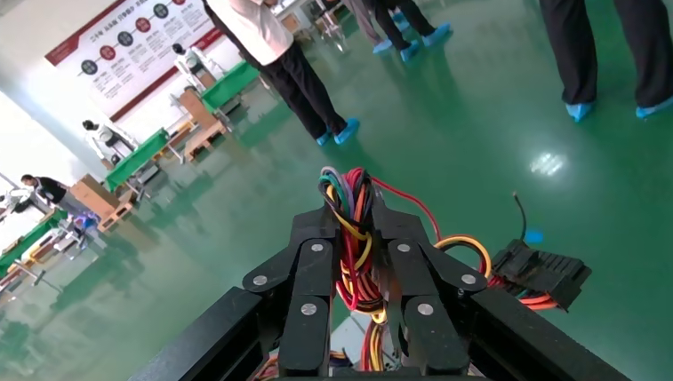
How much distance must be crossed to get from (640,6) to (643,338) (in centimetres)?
120.1

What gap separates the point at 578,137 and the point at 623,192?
42.9cm

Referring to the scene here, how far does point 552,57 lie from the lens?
245.1 centimetres

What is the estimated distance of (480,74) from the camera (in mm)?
2837

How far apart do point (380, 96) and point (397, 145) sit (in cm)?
104.2

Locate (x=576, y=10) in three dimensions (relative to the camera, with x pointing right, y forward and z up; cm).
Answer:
(100.2, 164.2, 75.5)

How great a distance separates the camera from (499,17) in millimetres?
3438

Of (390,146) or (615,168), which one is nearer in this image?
(615,168)

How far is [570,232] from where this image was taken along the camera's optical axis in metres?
1.459

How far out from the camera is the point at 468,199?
1.903 m

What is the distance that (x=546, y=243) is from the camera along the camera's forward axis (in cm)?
147.5

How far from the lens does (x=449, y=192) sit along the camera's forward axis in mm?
2023

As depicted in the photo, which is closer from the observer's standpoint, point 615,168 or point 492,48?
point 615,168

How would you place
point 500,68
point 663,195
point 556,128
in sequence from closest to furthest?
point 663,195
point 556,128
point 500,68

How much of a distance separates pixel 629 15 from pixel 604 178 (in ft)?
2.054

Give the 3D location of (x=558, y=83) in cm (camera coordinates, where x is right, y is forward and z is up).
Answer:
(124.7, 220.5, 60.0)

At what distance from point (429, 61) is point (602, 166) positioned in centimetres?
226.7

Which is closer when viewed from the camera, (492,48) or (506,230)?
(506,230)

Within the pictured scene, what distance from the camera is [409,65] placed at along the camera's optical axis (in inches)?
149.72

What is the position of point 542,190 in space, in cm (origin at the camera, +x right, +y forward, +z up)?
(88.7, 168.6, 0.0)

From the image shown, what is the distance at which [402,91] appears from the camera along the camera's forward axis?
11.122 ft

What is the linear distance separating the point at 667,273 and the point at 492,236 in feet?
1.908

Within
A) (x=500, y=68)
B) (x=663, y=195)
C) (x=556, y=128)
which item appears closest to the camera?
(x=663, y=195)
